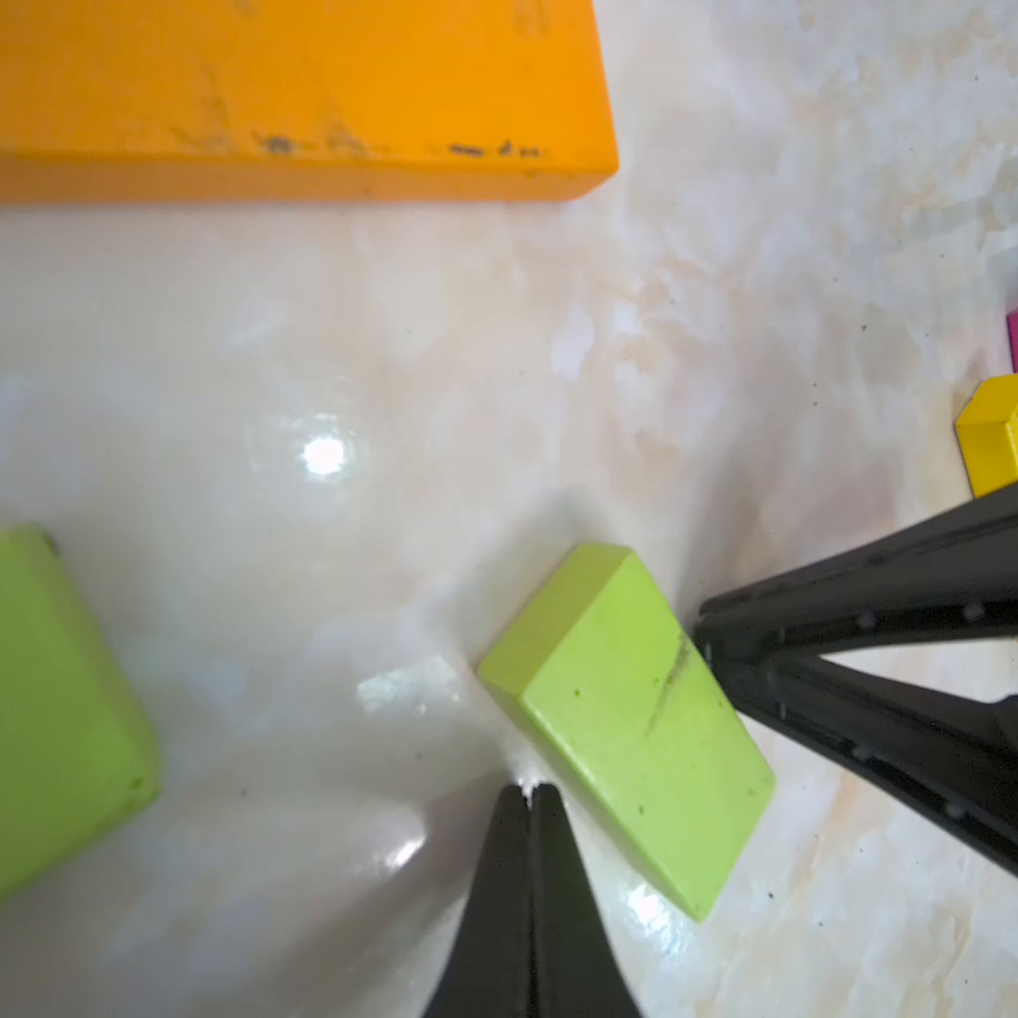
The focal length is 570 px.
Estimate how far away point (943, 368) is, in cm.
18.4
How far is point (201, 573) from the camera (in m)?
0.073
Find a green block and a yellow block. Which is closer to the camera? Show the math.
Green block: pixel (593, 669), depth ≈ 8.6 cm
Yellow block: pixel (1006, 439), depth ≈ 17.7 cm
Depths: 8.6 < 17.7
Closer to the camera: green block
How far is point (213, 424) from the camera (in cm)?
7.4
